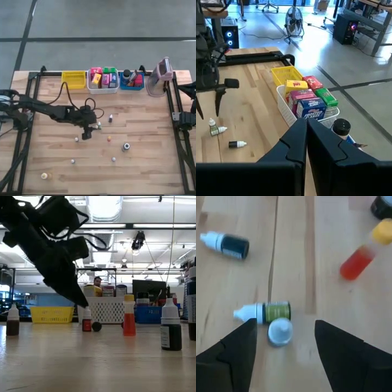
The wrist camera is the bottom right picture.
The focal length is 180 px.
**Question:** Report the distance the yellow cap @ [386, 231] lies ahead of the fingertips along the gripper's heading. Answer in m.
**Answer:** Still 0.034 metres.

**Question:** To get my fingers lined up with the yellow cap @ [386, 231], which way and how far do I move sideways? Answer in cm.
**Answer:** Best guess: 7.1 centimetres to the right.

